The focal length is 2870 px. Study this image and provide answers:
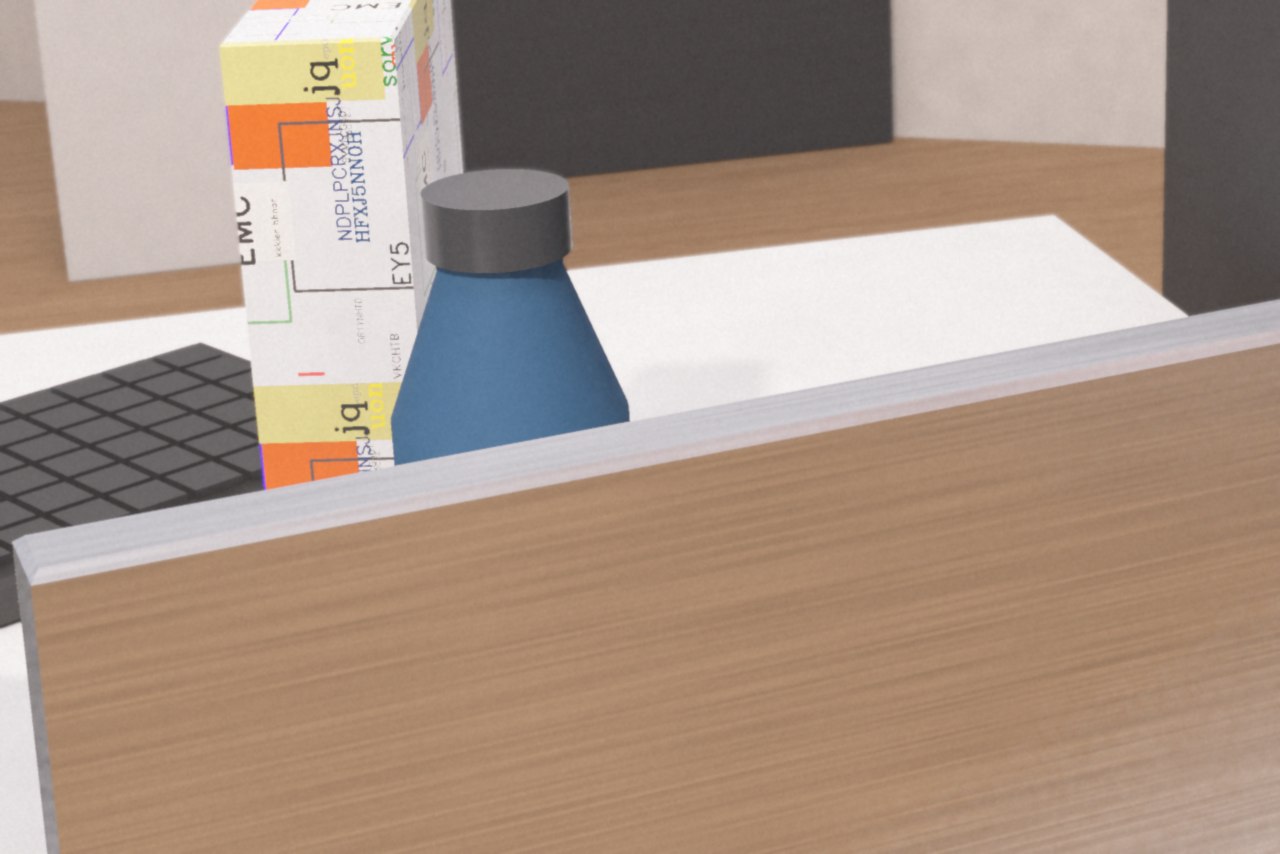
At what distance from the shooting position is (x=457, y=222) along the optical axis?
568 mm

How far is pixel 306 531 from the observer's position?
0.258 meters

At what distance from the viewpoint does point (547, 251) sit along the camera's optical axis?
57.3 centimetres

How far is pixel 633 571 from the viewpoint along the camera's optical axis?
10.79 inches

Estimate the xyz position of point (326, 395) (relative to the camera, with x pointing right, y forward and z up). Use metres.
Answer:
(-0.068, 0.623, 0.007)

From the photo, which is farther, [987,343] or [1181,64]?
[1181,64]

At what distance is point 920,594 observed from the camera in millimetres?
289

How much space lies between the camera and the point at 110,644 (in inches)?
10.05

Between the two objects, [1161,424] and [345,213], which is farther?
[345,213]

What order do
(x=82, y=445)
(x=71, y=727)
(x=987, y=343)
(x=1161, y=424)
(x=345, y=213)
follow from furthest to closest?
(x=987, y=343), (x=82, y=445), (x=345, y=213), (x=1161, y=424), (x=71, y=727)

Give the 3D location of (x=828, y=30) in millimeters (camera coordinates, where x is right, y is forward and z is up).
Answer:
(246, 3747, 517)

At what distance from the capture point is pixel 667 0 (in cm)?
368.5

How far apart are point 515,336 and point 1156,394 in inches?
11.59

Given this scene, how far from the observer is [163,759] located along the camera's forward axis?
0.263 m

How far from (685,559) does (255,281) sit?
1.157 ft

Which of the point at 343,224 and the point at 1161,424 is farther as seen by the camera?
the point at 343,224

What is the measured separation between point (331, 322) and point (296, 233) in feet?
0.069

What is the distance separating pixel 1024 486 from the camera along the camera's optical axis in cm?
28.8

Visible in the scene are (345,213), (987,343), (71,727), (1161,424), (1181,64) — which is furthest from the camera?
(1181,64)

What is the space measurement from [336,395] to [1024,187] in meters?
3.038

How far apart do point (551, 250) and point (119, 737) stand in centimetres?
32.1

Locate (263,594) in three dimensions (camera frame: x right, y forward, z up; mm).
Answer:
(-34, 259, -15)

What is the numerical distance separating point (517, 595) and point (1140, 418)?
2.65 inches
